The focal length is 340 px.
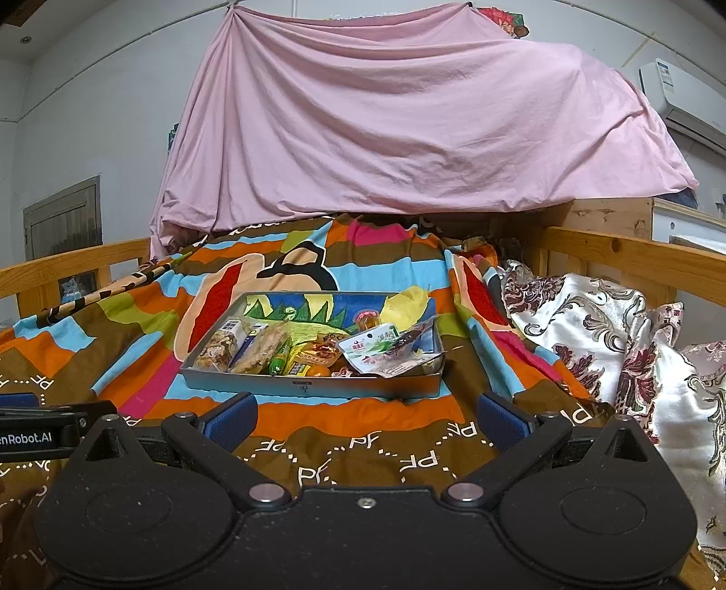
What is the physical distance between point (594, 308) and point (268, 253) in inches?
25.20

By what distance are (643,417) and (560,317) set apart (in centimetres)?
24.2

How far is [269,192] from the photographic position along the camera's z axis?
0.88m

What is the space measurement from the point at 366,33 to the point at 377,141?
56.7 centimetres

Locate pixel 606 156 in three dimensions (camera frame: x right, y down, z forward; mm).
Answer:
(542, -354, 566)

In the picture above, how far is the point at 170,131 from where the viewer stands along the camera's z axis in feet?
3.56

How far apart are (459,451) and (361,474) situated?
0.09 meters

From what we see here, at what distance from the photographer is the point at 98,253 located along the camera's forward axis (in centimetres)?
64.3

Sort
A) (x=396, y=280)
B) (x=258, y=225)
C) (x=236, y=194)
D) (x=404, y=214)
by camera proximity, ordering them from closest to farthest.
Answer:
(x=396, y=280) → (x=404, y=214) → (x=258, y=225) → (x=236, y=194)

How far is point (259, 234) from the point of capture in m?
0.81

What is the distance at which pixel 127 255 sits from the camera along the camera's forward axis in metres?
0.77

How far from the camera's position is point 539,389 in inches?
11.15

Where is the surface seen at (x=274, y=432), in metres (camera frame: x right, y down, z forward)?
(-0.099, 0.127, 0.335)

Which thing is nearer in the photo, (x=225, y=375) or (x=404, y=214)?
(x=225, y=375)

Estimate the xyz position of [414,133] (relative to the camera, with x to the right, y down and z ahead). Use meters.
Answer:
(0.112, -0.433, 0.731)

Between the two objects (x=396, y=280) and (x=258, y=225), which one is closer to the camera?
(x=396, y=280)

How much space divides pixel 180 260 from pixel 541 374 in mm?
832

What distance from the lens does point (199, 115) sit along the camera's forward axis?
0.92 metres

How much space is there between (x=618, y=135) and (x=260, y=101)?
104.7 centimetres

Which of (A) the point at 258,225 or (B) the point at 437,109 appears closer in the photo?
(B) the point at 437,109

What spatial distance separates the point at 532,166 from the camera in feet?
2.16

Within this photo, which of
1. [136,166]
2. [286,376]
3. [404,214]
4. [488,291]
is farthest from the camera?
[136,166]

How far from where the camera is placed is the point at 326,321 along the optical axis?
590mm
